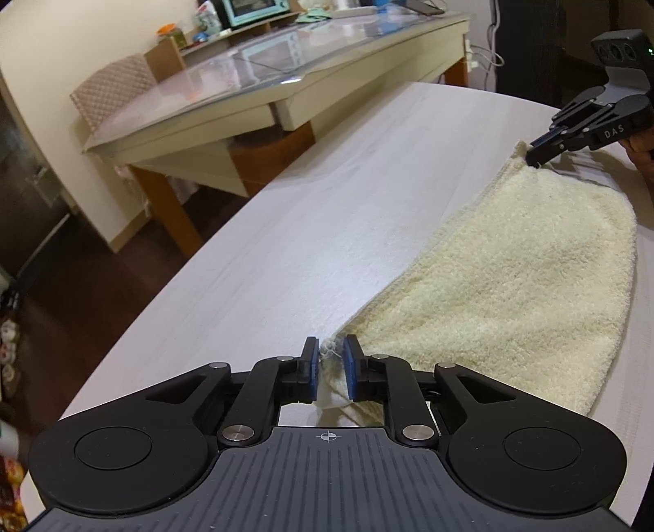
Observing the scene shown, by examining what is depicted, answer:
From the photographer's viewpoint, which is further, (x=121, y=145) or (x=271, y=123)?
(x=121, y=145)

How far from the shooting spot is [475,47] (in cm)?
84.8

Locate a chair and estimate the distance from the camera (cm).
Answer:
[114, 90], 103.2 cm

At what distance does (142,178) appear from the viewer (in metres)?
0.782

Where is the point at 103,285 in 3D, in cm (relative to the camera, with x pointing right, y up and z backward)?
(-124.6, -8.6, -137.3)

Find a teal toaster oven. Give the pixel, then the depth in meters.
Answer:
(253, 10), 1.237 meters

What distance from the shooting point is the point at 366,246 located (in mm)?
229

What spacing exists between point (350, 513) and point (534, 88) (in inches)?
52.19

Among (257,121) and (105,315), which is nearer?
(257,121)

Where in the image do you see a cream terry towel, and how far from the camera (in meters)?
(511, 278), 0.166 meters

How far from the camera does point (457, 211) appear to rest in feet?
0.747

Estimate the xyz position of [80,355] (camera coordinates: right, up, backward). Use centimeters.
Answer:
(-121.1, -41.9, -109.6)

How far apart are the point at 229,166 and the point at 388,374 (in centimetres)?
38.5

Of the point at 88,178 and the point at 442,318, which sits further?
the point at 88,178

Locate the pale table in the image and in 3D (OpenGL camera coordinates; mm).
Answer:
(319, 213), at (-7, 50, -267)

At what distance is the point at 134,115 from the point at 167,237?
1129 millimetres

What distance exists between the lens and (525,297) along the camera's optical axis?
0.157 m

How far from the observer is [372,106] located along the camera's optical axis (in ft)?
1.301

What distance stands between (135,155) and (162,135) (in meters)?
0.086

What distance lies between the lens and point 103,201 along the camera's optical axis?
1.341 m

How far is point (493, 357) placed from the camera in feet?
0.459
